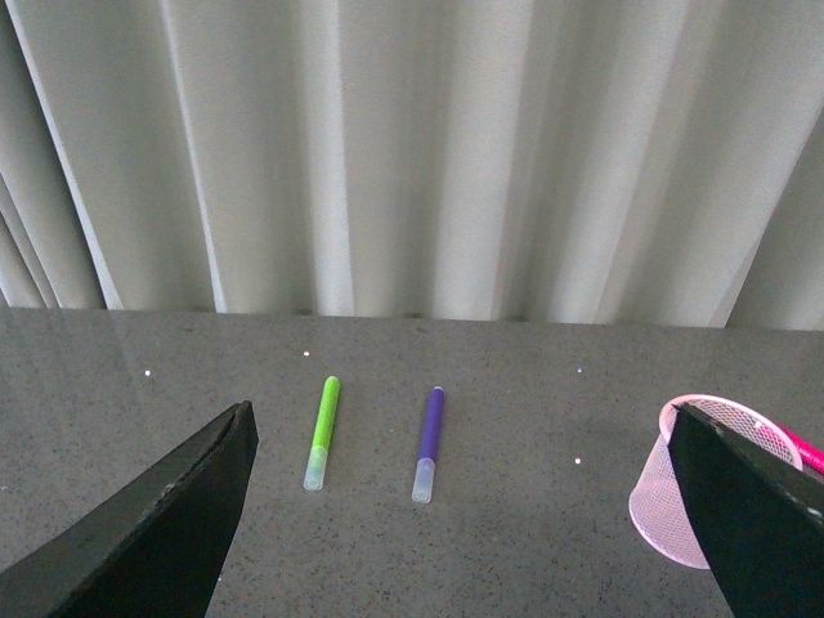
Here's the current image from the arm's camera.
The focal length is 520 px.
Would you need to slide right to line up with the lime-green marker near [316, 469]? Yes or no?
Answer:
No
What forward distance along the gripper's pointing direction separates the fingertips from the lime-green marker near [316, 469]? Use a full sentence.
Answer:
The fingertips would draw level with the lime-green marker near [316, 469] after a forward move of 24.0 cm.
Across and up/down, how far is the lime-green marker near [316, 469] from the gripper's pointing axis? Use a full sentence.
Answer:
The sideways and vertical offset from the gripper's axis to the lime-green marker near [316, 469] is 9.1 cm left and 26.6 cm down.
